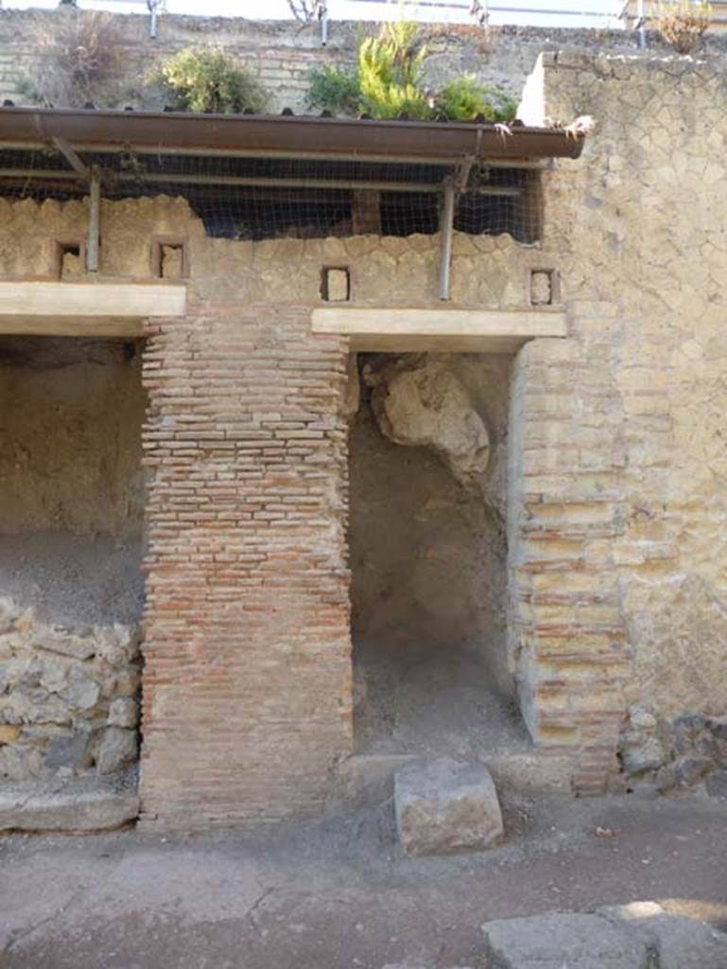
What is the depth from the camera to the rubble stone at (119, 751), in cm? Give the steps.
Edges: (112, 727), (112, 773)
Physical size parallel to the image plane ≈ 33.3 cm
Size in the image = 773 - 727 = 46 px
Focal length ≈ 810 px
Distance = focal length * physical size / size in the image = 810 * 33.3 / 46 = 586.4 cm
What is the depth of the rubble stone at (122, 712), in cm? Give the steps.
Edges: (108, 712), (138, 712)
Physical size parallel to the image plane ≈ 21.7 cm
Size in the image = 138 - 108 = 30 px
Distance = focal length * physical size / size in the image = 810 * 21.7 / 30 = 585.9 cm
